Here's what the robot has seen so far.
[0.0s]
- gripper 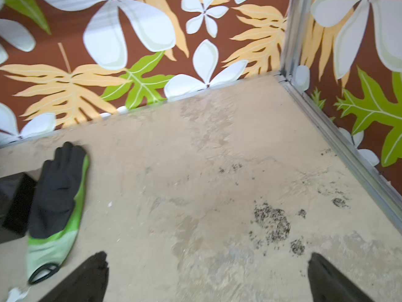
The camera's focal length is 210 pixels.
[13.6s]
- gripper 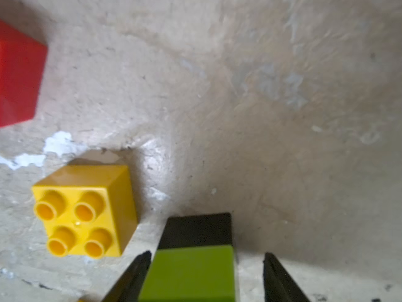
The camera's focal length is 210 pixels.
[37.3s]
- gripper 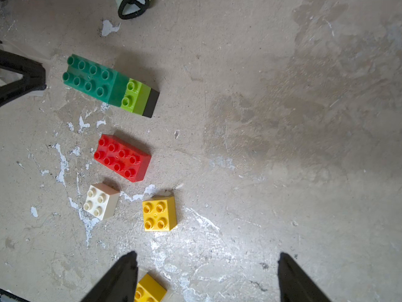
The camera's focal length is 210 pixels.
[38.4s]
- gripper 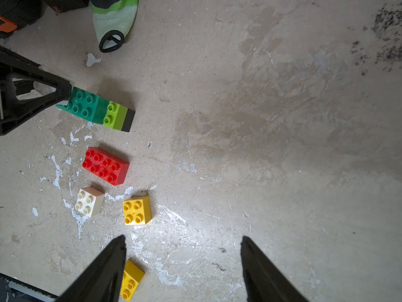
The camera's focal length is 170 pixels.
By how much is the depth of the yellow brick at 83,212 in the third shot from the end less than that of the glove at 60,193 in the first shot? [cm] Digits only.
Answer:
28.6
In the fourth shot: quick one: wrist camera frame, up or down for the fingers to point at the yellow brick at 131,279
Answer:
down
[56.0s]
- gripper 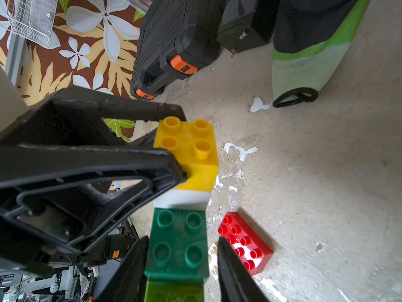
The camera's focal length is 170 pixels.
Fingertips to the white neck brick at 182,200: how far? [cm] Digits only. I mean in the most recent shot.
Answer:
2.5
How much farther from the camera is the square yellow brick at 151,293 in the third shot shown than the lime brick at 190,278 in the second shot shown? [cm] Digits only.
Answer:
16.2
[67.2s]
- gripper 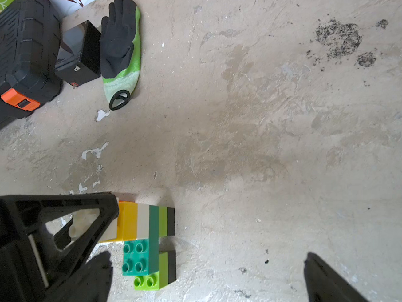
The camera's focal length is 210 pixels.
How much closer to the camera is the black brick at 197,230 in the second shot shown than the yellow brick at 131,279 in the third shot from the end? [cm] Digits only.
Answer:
14.0
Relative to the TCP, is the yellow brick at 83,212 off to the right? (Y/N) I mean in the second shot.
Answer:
N
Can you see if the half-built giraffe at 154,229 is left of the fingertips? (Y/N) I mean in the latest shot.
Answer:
Y
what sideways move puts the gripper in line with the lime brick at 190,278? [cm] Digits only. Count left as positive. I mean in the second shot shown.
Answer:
0.5
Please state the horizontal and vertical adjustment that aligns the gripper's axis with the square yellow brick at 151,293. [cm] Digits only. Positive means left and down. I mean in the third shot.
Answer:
(5.9, 15.2)
